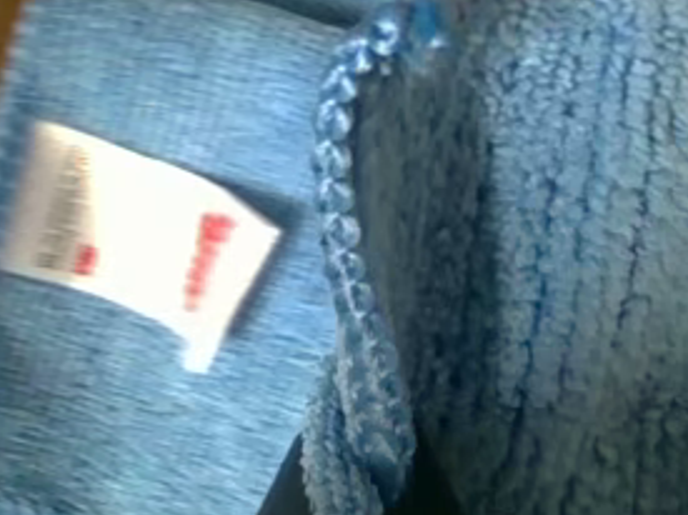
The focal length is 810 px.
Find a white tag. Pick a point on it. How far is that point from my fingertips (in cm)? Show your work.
Where the fingertips would meet: at (346, 490), depth ≈ 9.5 cm
White tag: at (131, 238), depth ≈ 12.1 cm
Ahead = object depth - fingertip depth = 12.1 - 9.5 = 2.6 cm
Right of the fingertips ≈ -3.2 cm
Down from the fingertips ≈ -2.8 cm
Straight-line distance = sqrt(ahead^2 + right^2 + down^2) = sqrt(2.6^2 + (-3.2)^2 + (-2.8)^2) = 5.0 cm
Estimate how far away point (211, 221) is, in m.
0.119
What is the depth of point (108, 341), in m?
0.122
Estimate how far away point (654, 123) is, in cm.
11.4
